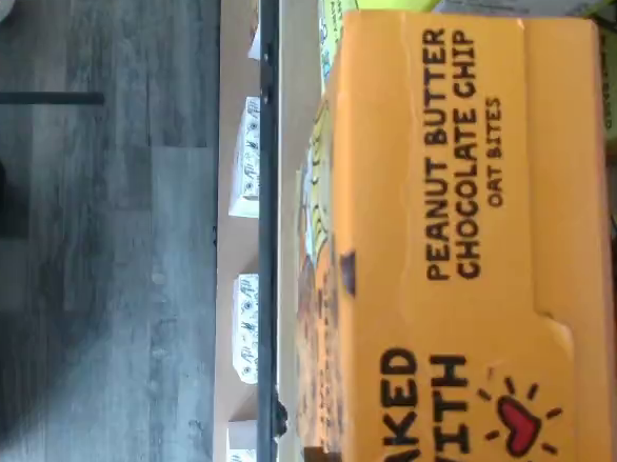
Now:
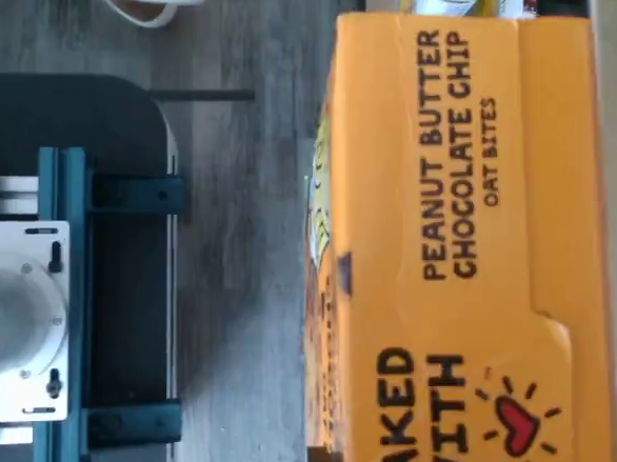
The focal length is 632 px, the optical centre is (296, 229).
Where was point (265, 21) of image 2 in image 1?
[117, 20]
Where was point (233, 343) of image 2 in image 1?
[73, 371]
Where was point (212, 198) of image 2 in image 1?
[53, 210]
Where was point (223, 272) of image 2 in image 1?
[64, 291]
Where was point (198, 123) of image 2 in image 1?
[39, 128]
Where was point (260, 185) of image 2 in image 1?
[109, 196]
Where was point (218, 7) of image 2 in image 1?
[64, 4]
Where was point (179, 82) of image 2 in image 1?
[18, 83]
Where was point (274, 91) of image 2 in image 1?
[126, 94]
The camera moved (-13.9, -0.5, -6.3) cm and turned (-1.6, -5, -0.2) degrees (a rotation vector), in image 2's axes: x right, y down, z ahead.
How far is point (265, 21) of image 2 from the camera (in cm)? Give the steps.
In image 1: (117, 20)
Lens distortion: small
Corrected for the turn = (117, 20) rotated by (1.6, 5, 0.2) degrees = (175, 4)
Disparity in x = 175 - 265 = -90 px
Pixels from centre = 175 - 296 = -121 px
Depth = (focal length * move right - pixels from centre * move ahead) / disparity = (632 * (-13.9) - (-121) * (-6.3)) / (-90) = (-8784.8 - 762.3) / (-90) = -9547.1 / (-90) = 106.1 cm
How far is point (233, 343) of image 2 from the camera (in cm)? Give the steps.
In image 1: (73, 371)
Lens distortion: small
Corrected for the turn = (73, 371) rotated by (1.6, 5, 0.2) degrees = (134, 348)
Disparity in x = 134 - 233 = -99 px
Pixels from centre = 134 - 296 = -162 px
Depth = (focal length * move right - pixels from centre * move ahead) / disparity = (632 * (-13.9) - (-162) * (-6.3)) / (-99) = (-8784.8 - 1020.6) / (-99) = -9805.4 / (-99) = 99.0 cm
